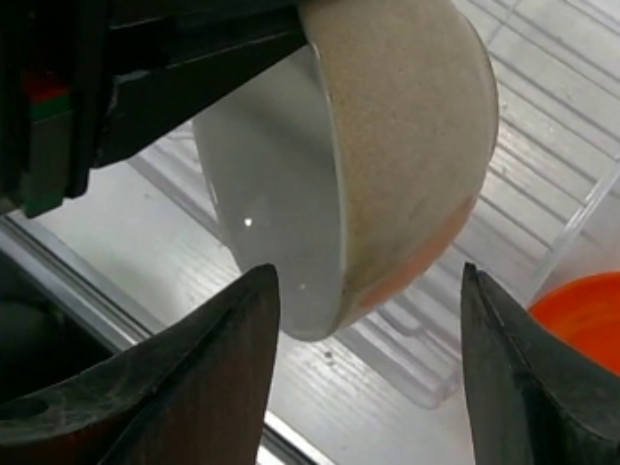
<question>How far from the camera would you say the surface at 290,40 is?</question>
<answer>14.5 cm</answer>
<question>How far from the camera would you say the surface at 533,2 is?</question>
<answer>38.0 cm</answer>
<question>How far from the camera would you say the surface at 554,426 is?</question>
<answer>7.0 cm</answer>
<question>How far from the camera would you say the surface at 595,181 is?</question>
<answer>36.3 cm</answer>
<question>How far from the camera would you say the surface at 393,410 is?</question>
<answer>38.5 cm</answer>
<question>How far from the camera would you say the surface at 265,276 is?</question>
<answer>14.3 cm</answer>
<question>How far from the camera would you say the surface at 186,278 is?</question>
<answer>42.6 cm</answer>
